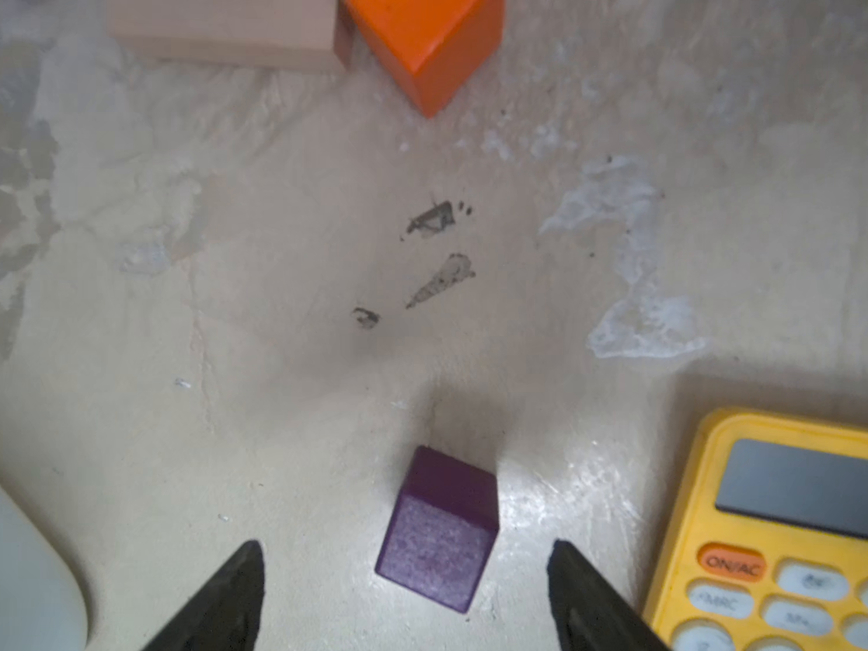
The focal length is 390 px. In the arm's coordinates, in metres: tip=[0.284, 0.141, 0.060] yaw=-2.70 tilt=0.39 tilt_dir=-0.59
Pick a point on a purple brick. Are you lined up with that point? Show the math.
Purple brick: at (438, 530)
Where the gripper would land: (423, 528)
Error right in the picture ~ 0.004 m
Error up in the picture ~ 0.000 m
Picture right, in the arm's axes = (cos(yaw), sin(yaw)) = (cos(-2.70), sin(-2.70)) = (-0.904, -0.427)
Picture up, in the arm's axes = (-sin(yaw), cos(yaw)) = (0.427, -0.904)
Move = error right * picture right + error up * picture up = 0.004 * (-0.904, -0.427) + 0.000 * (0.427, -0.904) = (-0.004, -0.002) m
New position = tip + move = (0.284, 0.141) + (-0.004, -0.002) = (0.280, 0.139) m
Length of the move = sqrt((-0.004)**2 + (-0.002)**2) = 0.004 m
Lined up (within 0.02 m)? 0.004 < 0.02, so yes
